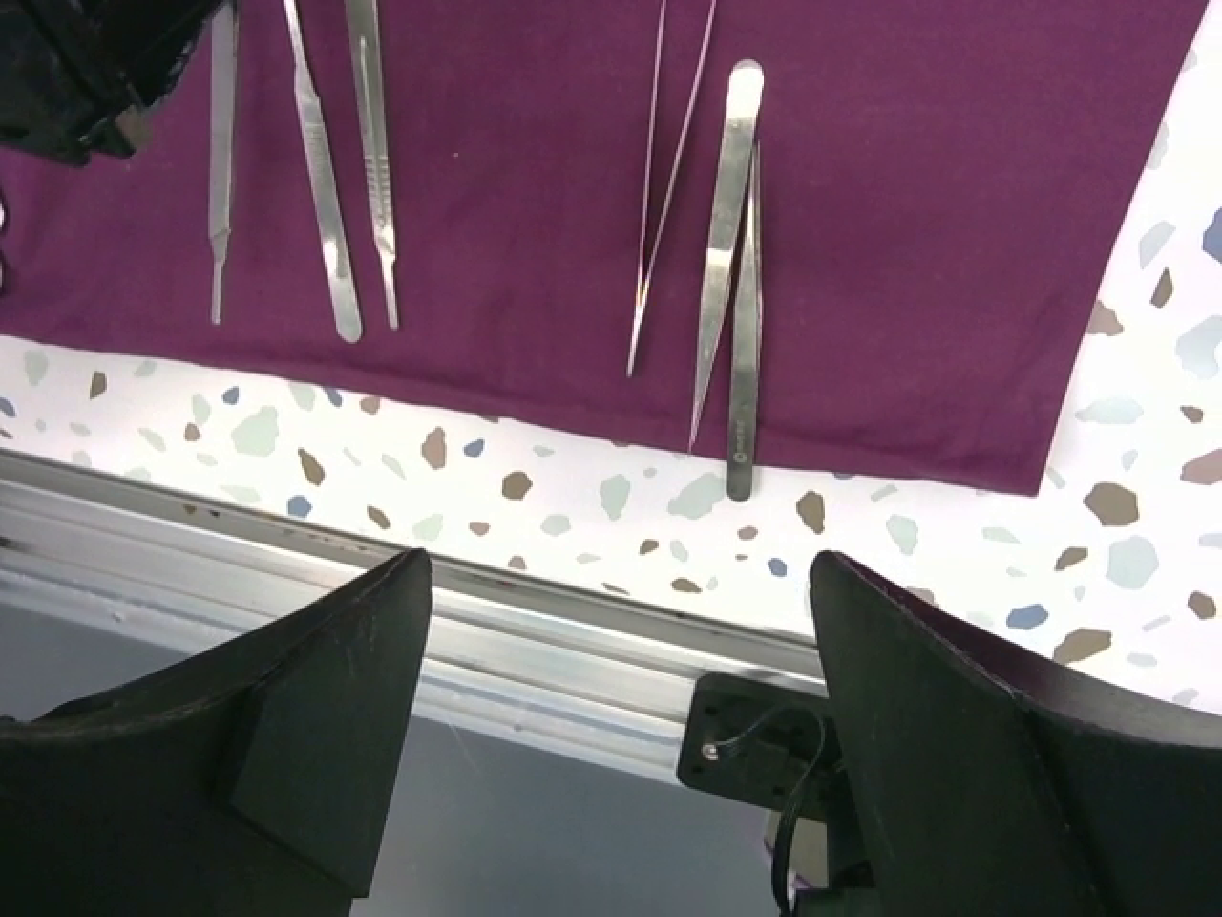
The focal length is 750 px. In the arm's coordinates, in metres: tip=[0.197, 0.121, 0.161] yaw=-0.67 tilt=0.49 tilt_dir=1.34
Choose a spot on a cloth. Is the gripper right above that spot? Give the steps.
Cloth: pixel (957, 144)
Spot straight below the gripper: (710, 356)
Gap right in the image ≈ 0.075 m
Gap up in the image ≈ 0.074 m
Image right, in the arm's axes = (cos(yaw), sin(yaw)) = (cos(-0.67), sin(-0.67)) = (0.784, -0.621)
Image up, in the arm's axes = (-sin(yaw), cos(yaw)) = (0.621, 0.784)
Move = gap right × image right + gap up × image up = 0.075 × (0.784, -0.621) + 0.074 × (0.621, 0.784) = (0.105, 0.011) m
Target = tip + move = (0.197, 0.121) + (0.105, 0.011) = (0.302, 0.132) m
Distance to move = √(0.105² + 0.011²) = 0.106 m
Lined up (within 0.02 m)? 0.106 ≥ 0.02, so no
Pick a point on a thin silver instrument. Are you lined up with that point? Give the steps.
Thin silver instrument: pixel (325, 190)
Spot straight below the gripper: (710, 356)
Gap right in the image ≈ -0.150 m
Gap up in the image ≈ 0.056 m
Image right, in the arm's axes = (cos(yaw), sin(yaw)) = (cos(-0.67), sin(-0.67)) = (0.784, -0.621)
Image up, in the arm's axes = (-sin(yaw), cos(yaw)) = (0.621, 0.784)
Move = gap right × image right + gap up × image up = -0.150 × (0.784, -0.621) + 0.056 × (0.621, 0.784) = (-0.083, 0.137) m
Target = tip + move = (0.197, 0.121) + (-0.083, 0.137) = (0.114, 0.258) m
Distance to move = √((-0.083)² + 0.137²) = 0.160 m
Lined up (within 0.02 m)? 0.160 ≥ 0.02, so no
